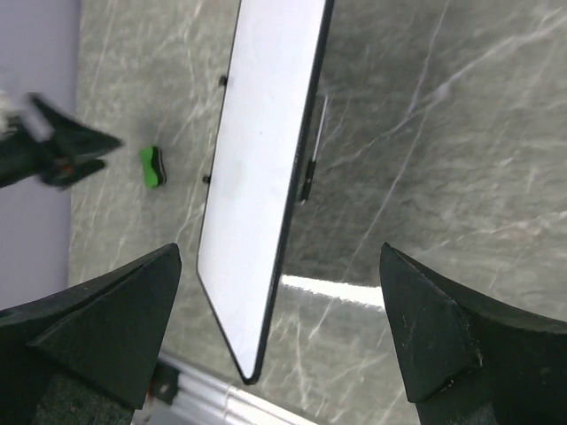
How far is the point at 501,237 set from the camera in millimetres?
363

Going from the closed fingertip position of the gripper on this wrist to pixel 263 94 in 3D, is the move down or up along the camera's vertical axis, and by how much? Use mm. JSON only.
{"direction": "up", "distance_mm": 132}

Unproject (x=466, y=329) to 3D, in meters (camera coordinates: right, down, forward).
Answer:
(0.038, 0.026, 0.075)

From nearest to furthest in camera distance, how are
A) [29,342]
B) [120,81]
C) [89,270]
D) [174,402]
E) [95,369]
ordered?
1. [29,342]
2. [95,369]
3. [174,402]
4. [120,81]
5. [89,270]

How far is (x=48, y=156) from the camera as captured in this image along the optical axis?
44.5 centimetres

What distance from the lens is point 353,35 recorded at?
1.440 feet

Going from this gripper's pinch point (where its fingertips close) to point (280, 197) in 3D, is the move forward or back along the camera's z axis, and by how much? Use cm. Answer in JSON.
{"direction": "forward", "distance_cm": 11.9}

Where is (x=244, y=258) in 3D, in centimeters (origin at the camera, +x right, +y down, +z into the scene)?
(-4.4, 4.5, 33.2)

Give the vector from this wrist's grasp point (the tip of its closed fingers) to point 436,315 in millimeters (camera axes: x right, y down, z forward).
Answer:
(43, 9, -59)

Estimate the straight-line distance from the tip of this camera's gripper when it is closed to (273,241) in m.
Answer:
0.122

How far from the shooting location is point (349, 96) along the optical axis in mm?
443

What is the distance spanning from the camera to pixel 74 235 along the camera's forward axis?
75.8 cm

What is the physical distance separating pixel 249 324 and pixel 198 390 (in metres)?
0.369

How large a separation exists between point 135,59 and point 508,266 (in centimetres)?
68.7

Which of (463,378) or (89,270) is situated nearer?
(463,378)

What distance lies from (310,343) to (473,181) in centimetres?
29.0

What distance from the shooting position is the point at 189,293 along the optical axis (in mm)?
588

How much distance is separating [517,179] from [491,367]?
1.165ft

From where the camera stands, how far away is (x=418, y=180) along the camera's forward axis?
0.403 metres

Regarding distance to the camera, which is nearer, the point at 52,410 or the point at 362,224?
the point at 52,410

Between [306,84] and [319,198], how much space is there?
0.749ft

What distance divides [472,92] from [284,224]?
0.270 meters

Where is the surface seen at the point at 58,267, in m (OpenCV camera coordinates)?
(-0.528, 0.129, 0.783)

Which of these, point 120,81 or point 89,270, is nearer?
point 120,81

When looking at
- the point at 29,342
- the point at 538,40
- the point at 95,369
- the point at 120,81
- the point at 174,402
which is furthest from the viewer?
the point at 120,81

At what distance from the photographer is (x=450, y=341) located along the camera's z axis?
0.082 meters

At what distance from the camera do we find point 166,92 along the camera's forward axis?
0.608m
